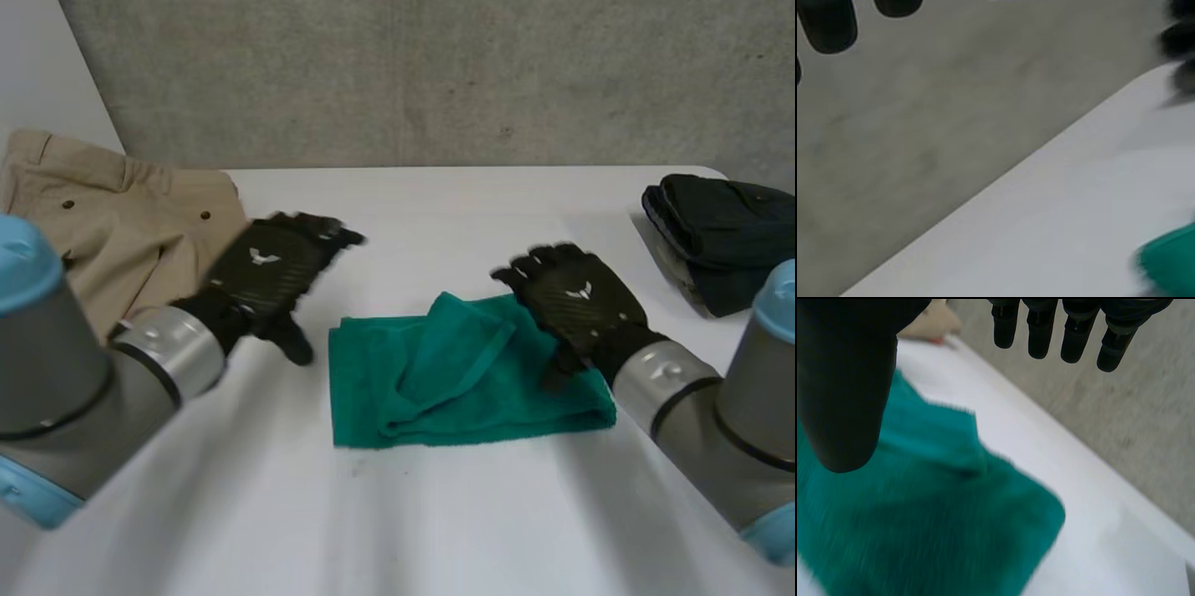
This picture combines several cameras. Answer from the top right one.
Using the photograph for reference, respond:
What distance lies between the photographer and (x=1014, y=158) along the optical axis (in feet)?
2.789

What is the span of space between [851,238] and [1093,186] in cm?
28.9

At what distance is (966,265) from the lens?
0.566 m

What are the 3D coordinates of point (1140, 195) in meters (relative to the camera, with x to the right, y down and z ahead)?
(0.123, 0.041, 0.516)

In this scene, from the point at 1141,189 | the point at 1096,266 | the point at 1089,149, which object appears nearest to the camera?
the point at 1096,266

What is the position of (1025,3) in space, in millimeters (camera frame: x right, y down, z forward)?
(42, -202, 892)

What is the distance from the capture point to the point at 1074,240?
49.2cm

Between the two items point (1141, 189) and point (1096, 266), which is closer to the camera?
point (1096, 266)

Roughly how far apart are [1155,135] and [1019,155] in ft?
0.807

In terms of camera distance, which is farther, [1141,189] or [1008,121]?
[1008,121]

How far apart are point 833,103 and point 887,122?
6.9 cm

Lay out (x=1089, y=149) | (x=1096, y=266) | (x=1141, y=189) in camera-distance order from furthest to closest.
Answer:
(x=1089, y=149) → (x=1141, y=189) → (x=1096, y=266)

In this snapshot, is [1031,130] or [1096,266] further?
[1031,130]

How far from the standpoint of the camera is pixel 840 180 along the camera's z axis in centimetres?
70.1

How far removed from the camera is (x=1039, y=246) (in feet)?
1.701

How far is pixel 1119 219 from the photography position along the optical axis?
49.3 cm

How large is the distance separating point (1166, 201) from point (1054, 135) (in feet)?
1.396

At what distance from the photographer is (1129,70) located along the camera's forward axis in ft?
3.302

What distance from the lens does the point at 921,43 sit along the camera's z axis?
0.785m

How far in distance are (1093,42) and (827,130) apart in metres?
0.455

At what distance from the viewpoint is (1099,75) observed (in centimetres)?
96.5

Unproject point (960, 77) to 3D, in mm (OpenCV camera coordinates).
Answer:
(-46, -90, 814)

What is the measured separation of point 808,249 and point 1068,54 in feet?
1.577
